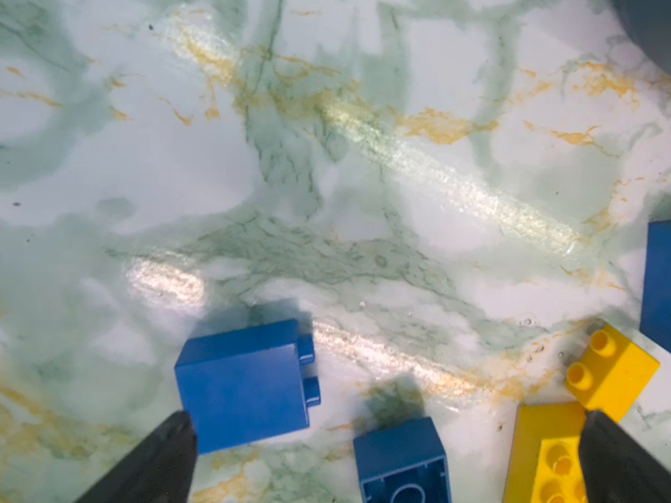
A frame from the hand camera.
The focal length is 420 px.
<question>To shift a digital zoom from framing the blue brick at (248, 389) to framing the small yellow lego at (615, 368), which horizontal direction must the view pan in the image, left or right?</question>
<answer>Right</answer>
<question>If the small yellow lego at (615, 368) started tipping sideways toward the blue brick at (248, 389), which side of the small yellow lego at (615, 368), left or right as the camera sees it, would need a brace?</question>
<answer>Left</answer>
